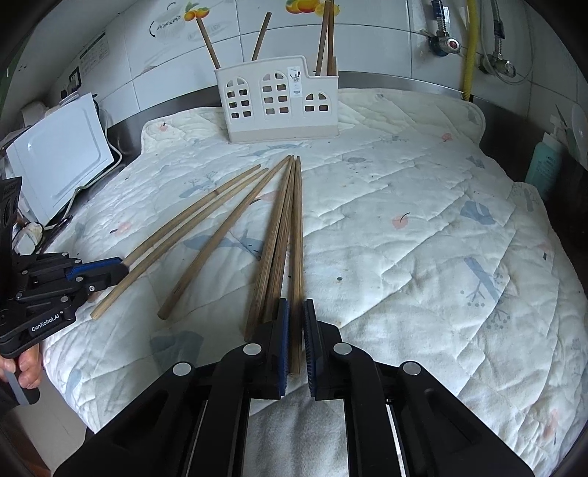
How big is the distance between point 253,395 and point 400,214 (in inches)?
6.88

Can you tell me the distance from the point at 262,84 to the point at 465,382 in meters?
0.40

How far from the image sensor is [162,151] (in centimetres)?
40.8

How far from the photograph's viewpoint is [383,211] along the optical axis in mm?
182

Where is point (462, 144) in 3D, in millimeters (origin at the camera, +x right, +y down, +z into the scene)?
(327, -204, 310)

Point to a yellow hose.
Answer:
[471, 48]

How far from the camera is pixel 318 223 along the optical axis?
17.9 cm

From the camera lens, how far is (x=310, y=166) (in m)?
0.26

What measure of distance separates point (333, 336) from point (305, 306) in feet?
0.09

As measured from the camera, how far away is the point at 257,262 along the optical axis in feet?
0.51

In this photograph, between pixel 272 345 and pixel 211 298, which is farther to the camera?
pixel 211 298

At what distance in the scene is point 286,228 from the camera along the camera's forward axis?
0.574 ft

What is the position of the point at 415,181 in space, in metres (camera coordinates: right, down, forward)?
(0.135, -0.075, 0.217)

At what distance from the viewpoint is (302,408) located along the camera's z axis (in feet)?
0.28

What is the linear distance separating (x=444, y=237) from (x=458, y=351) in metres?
0.10

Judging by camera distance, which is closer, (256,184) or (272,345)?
(272,345)

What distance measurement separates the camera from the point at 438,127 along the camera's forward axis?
321 mm

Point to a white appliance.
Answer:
(59, 154)

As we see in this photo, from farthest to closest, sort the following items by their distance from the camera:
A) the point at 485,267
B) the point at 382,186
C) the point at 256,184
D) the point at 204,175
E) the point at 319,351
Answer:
the point at 204,175 → the point at 256,184 → the point at 382,186 → the point at 485,267 → the point at 319,351
